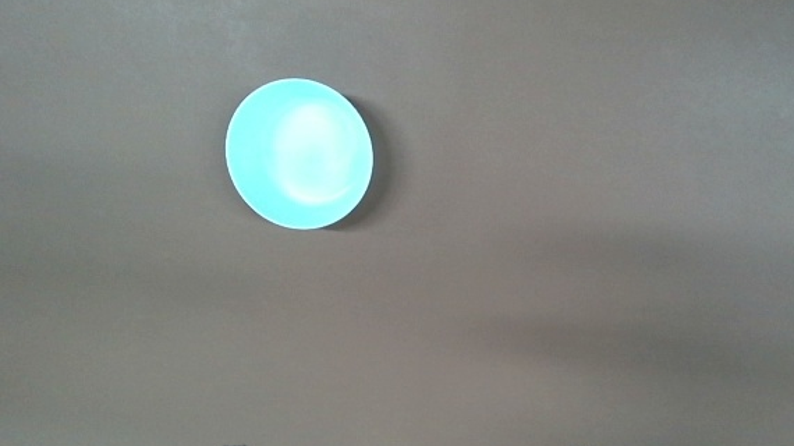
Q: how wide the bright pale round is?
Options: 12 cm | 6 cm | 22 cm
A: 12 cm
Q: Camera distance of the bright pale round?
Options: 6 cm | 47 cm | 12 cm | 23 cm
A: 47 cm
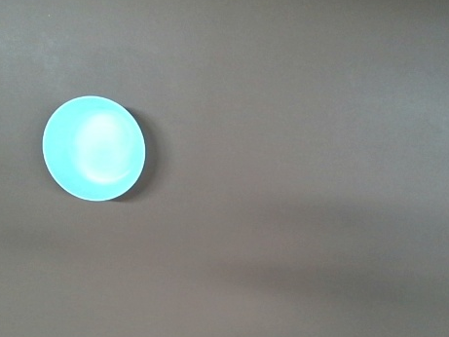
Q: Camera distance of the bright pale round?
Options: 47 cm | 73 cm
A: 47 cm
